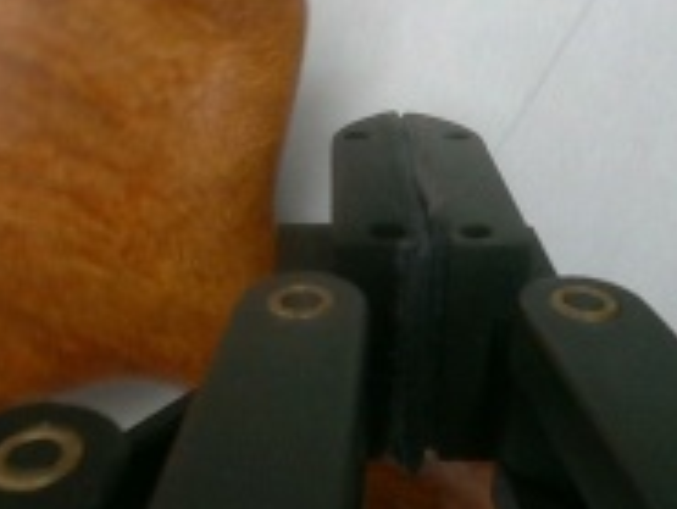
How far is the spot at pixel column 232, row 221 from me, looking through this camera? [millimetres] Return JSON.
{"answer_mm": 101}
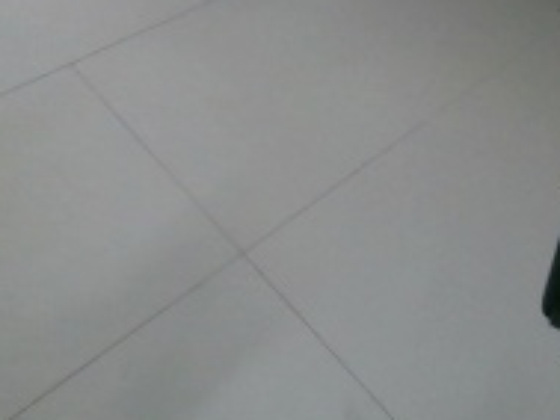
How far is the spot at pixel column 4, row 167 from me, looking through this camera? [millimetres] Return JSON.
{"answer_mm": 193}
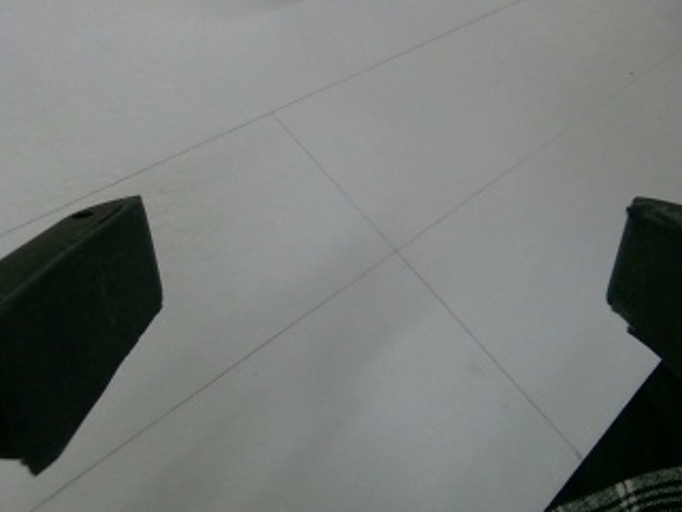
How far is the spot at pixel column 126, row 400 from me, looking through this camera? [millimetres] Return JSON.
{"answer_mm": 157}
